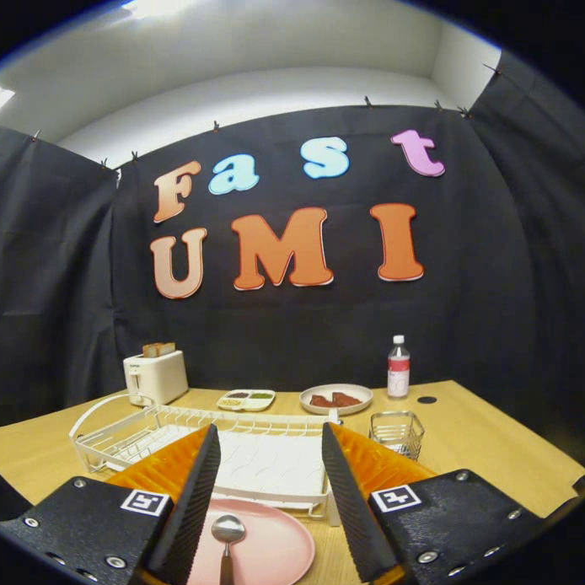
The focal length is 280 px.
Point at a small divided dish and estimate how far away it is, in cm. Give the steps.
Pixel: (245, 399)
Edge pixels: (217, 400), (274, 400)
Size in the image = 274 - 217 = 57 px
Physical size: about 15.5 cm
Distance from the camera = focal length * physical size / size in the image = 280 * 15.5 / 57 = 76.1 cm
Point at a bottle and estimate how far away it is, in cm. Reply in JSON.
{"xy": [397, 367], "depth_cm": 62.5}
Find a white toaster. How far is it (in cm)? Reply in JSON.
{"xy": [154, 375], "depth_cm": 68.3}
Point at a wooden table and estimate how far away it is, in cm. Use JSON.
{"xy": [477, 448], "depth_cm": 29.7}
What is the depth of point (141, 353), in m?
1.063
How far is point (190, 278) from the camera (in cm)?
100.1
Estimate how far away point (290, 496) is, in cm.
23.3
